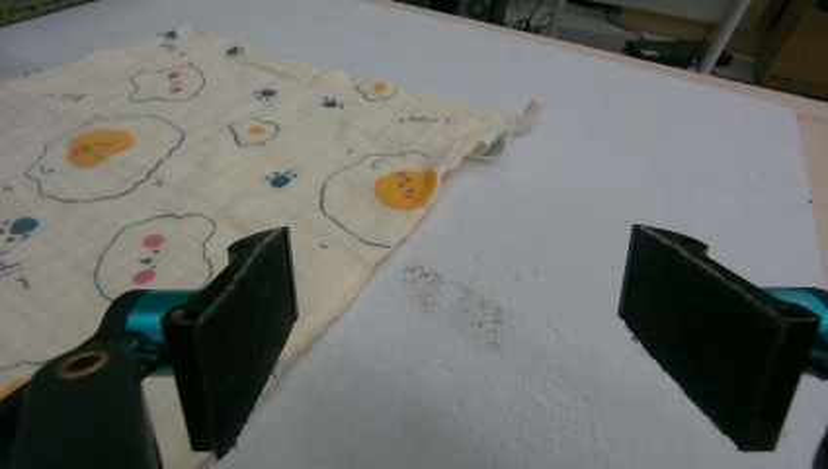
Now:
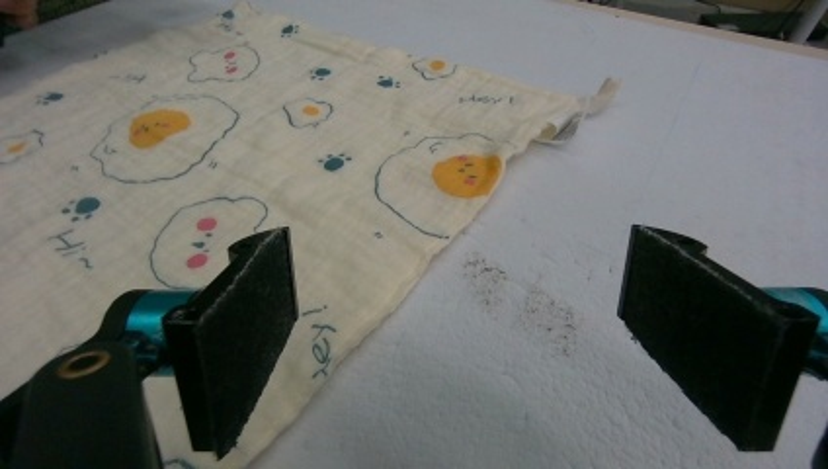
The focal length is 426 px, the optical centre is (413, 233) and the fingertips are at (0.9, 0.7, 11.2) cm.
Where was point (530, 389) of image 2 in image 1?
[463, 379]
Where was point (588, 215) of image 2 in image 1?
[515, 223]
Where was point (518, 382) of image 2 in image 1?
[453, 373]
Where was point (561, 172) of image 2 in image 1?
[491, 185]
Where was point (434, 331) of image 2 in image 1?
[377, 332]
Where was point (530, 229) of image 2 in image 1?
[463, 237]
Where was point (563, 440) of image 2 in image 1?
[492, 421]
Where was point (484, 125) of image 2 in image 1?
[422, 143]
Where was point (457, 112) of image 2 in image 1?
[398, 131]
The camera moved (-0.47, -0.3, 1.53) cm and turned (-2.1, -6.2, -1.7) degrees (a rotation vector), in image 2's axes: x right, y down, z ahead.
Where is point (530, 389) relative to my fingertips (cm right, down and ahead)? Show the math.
Match in image 1: (463, 379)
Lens distortion: small
Without the rotation = (463, 379) rotated by (2.1, 6.2, 1.7) degrees = (505, 366)
Parallax in x = 505 − 530 = -25 px
Pixels from centre = 505 − 413 = 92 px
Depth = (focal length × move right − pixels from centre × move ahead) / parallax = (426 × (-0.47) − 92 × 1.53) / (-25) = (-200.22 − 140.76) / (-25) = -340.98 / (-25) = 13.6 cm
Right of the camera = (x − centre x) × depth / focal length = (530 − 413) × 13.6 / 426 = 3.7 cm
Down from the camera = (y − centre y) × depth / focal length = (389 − 233) × 13.6 / 426 = 5.0 cm
From the fingertips = (right, down, depth) − fingertips = (3.7, 5.0, 13.6) − (0.9, 0.7, 11.2) = (2.8, 4.3, 2.4) cm
Between the fingers? no
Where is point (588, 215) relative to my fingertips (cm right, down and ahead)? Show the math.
Match in image 1: (515, 223)
Lens distortion: small
Without the rotation = (515, 223) rotated by (2.1, 6.2, 1.7) degrees = (566, 211)
Parallax in x = 566 − 588 = -22 px
Pixels from centre = 566 − 413 = 153 px
Depth = (focal length × move right − pixels from centre × move ahead) / parallax = (426 × (-0.47) − 153 × 1.53) / (-22) = (-200.22 − 234.09) / (-22) = -434.31 / (-22) = 19.7 cm
Right of the camera = (x − centre x) × depth / focal length = (588 − 413) × 19.7 / 426 = 8.1 cm
Down from the camera = (y − centre y) × depth / focal length = (215 − 233) × 19.7 / 426 = -0.8 cm
From the fingertips = (right, down, depth) − fingertips = (8.1, -0.8, 19.7) − (0.9, 0.7, 11.2) = (7.2, -1.5, 8.5) cm
Between the fingers? no
